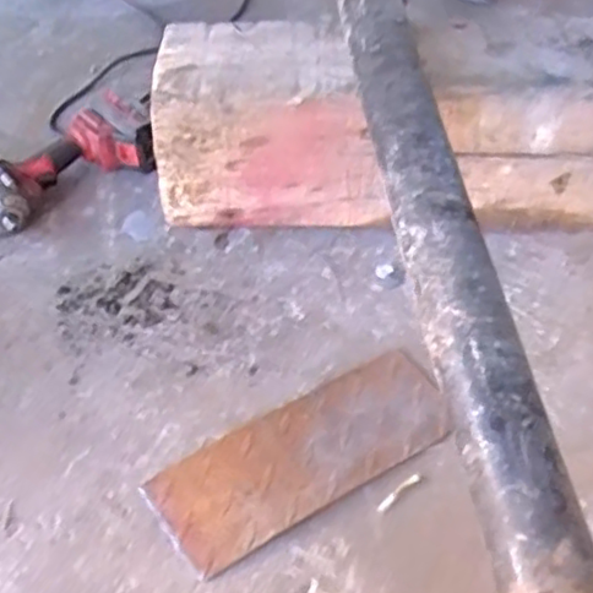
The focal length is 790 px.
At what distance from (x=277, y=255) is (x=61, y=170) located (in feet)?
1.103

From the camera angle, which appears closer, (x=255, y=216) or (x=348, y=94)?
(x=348, y=94)

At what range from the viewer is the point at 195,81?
2.864 ft

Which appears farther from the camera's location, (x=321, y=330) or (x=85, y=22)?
(x=85, y=22)

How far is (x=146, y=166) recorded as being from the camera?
1.046 meters

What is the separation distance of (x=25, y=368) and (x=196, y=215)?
270 millimetres

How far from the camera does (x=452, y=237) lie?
0.627 meters

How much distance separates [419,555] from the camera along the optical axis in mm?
679

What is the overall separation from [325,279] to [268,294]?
0.225 feet

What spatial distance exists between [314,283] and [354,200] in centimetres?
11.0

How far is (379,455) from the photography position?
2.465 ft

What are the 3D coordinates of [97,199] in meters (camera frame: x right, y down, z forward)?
(-0.266, -0.130, 1.063)

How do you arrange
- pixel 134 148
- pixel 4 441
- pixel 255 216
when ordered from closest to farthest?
pixel 4 441, pixel 255 216, pixel 134 148

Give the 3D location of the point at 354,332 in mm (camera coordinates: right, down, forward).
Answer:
(65, 40, 878)

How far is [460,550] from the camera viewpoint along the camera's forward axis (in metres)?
0.674

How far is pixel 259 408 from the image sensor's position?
805 millimetres

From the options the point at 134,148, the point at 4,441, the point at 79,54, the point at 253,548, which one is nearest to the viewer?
the point at 253,548

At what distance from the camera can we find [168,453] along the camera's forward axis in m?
0.771

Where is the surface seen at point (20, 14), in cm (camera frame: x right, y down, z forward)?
(-48.4, -49.5, 140.9)

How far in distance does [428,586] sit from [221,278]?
434mm

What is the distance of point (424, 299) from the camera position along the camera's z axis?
2.038 feet

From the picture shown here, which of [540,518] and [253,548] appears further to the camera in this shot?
[253,548]

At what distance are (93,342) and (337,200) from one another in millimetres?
324
